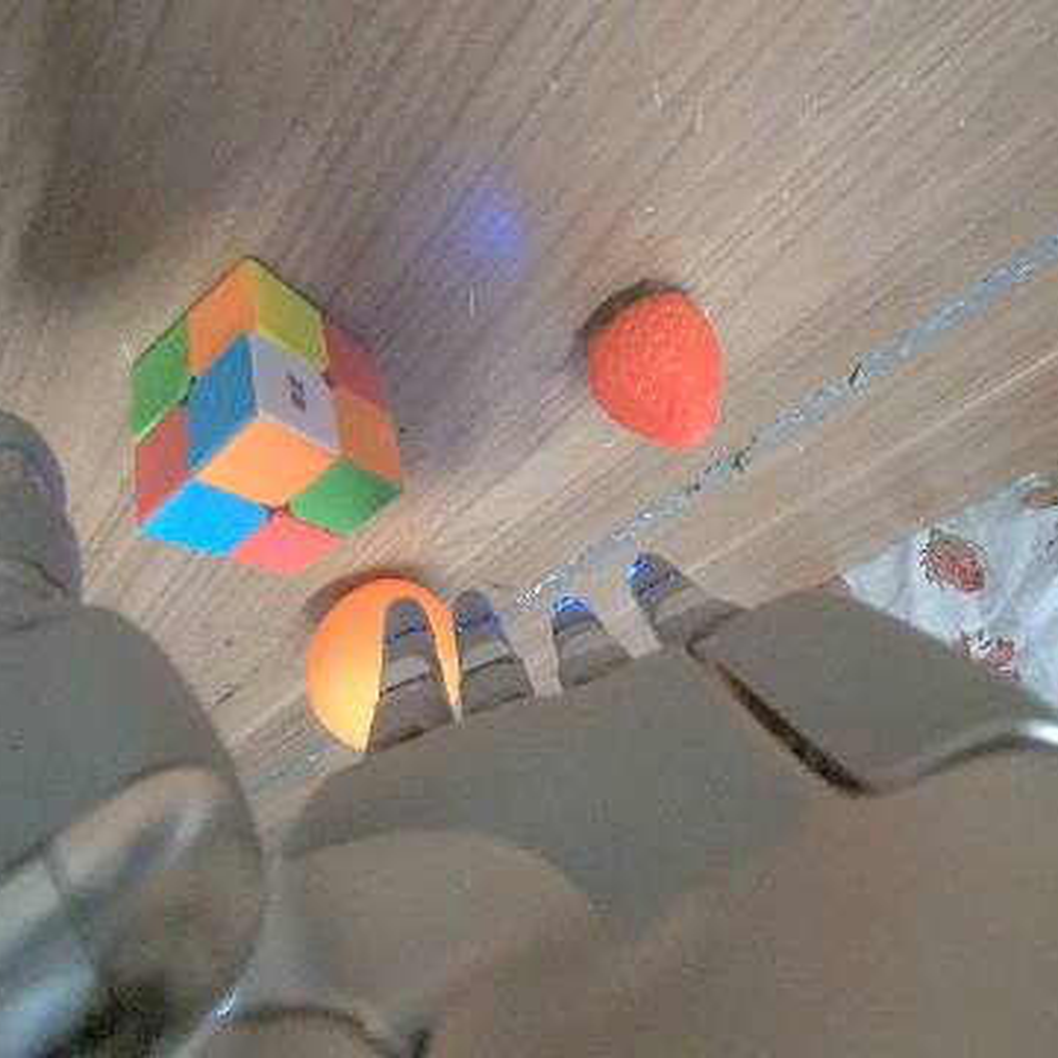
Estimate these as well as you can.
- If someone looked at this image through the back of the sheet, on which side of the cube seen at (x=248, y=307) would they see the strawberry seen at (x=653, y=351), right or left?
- left
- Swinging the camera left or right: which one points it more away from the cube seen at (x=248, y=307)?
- right
